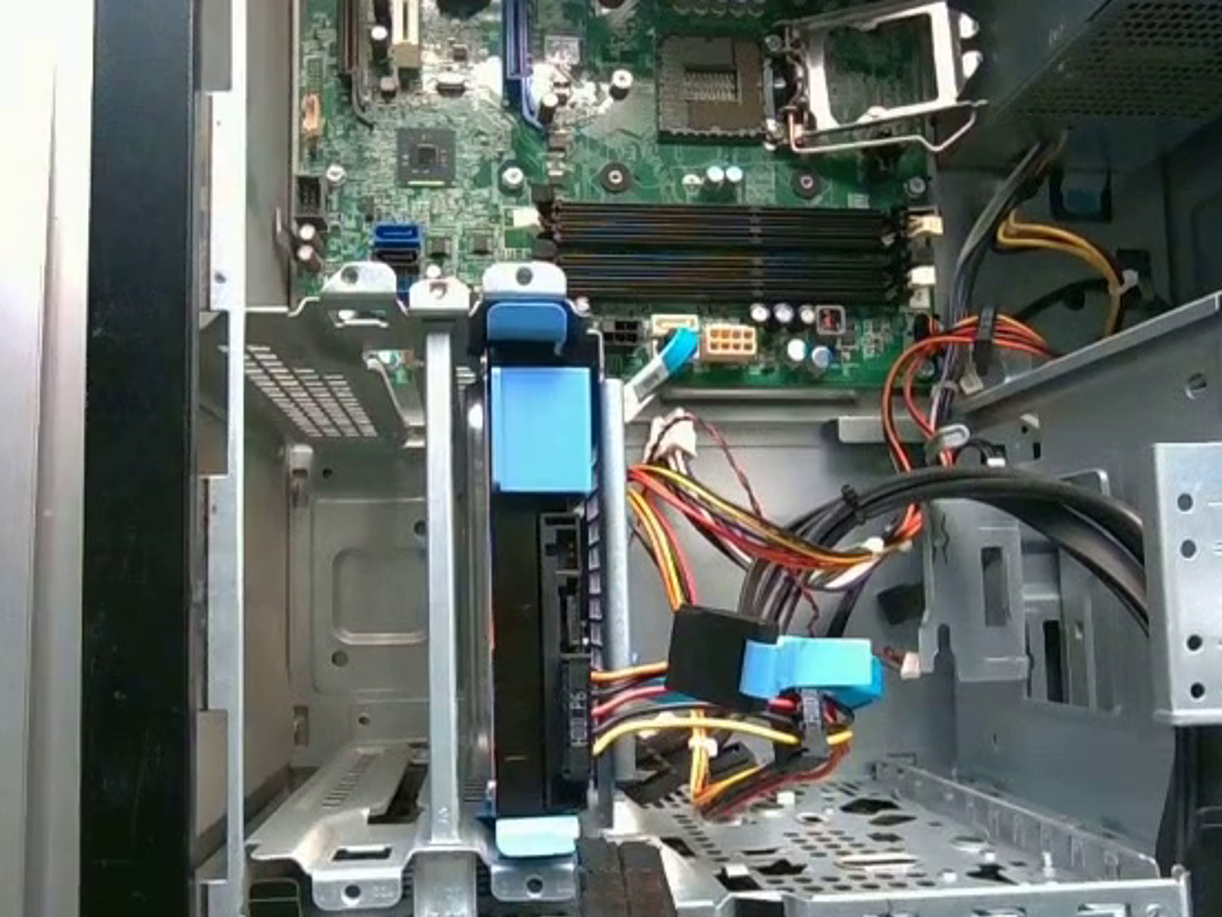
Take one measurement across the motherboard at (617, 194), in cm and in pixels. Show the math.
True size ≈ 24.5 cm
Edge pixels: (295, 194), (930, 194)
Size in pixels = 930 − 295 = 635 px
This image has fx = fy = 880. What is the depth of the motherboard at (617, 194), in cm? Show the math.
Depth = focal length × true size / size in pixels = 880 × 24.5 / 635 = 34.0 cm
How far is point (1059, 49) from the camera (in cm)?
28.3
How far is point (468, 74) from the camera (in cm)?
33.5
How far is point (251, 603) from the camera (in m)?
0.273
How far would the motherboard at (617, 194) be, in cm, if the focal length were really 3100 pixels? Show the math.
Depth = focal length × true size / size in pixels = 3100 × 24.5 / 635 = 119.6 cm
